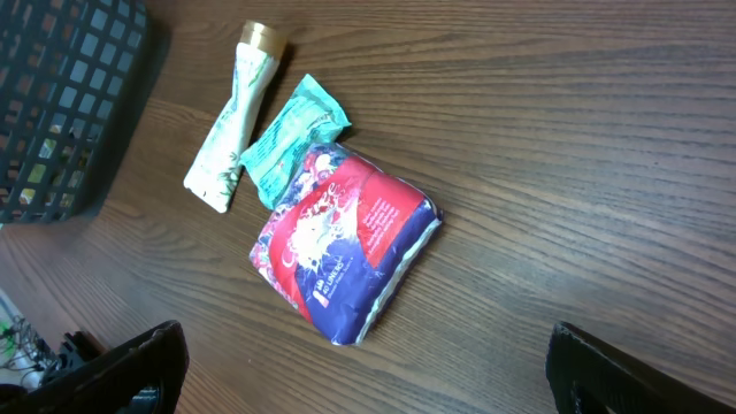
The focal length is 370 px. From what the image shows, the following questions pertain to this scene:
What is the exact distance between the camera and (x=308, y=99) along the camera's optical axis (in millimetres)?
366

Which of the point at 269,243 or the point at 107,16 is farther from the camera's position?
the point at 107,16

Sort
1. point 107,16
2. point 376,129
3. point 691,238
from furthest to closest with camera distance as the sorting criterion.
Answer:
point 107,16, point 376,129, point 691,238

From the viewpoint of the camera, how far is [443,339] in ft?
0.968

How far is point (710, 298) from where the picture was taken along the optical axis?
8.76 inches

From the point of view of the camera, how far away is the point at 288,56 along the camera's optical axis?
43.2 cm

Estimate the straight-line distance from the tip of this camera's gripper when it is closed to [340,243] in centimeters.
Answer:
19.2

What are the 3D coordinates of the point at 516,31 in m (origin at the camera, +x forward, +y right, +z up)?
(0.306, 0.126, 0.144)

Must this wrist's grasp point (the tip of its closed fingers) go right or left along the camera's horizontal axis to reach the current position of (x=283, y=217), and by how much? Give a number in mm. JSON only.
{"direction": "left", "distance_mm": 69}

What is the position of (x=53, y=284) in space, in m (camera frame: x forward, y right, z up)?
(0.622, -0.524, -0.134)

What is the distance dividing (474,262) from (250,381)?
0.263 metres

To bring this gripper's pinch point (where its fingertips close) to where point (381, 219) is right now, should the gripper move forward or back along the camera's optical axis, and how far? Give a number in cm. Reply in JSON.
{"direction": "forward", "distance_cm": 18.1}

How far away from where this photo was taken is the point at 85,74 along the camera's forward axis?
478 mm

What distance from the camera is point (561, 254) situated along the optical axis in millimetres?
264

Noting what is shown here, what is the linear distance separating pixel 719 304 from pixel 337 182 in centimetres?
25.7

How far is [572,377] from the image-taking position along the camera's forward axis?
8.3 centimetres

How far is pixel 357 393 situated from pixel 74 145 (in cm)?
50.1

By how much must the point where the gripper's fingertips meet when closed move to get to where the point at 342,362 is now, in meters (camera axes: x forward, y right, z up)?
(0.241, -0.020, -0.107)

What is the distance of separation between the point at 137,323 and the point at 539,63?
0.554 meters

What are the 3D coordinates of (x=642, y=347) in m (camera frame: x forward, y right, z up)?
(0.234, 0.176, -0.090)

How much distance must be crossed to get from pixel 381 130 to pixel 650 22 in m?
0.216

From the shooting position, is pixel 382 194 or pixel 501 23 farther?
pixel 501 23

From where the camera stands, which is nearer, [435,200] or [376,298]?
[376,298]

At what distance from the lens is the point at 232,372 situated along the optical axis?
0.398m

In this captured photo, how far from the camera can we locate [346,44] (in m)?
0.392

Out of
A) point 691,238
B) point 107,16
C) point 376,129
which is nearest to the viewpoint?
point 691,238

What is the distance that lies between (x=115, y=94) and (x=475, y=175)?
0.509 meters
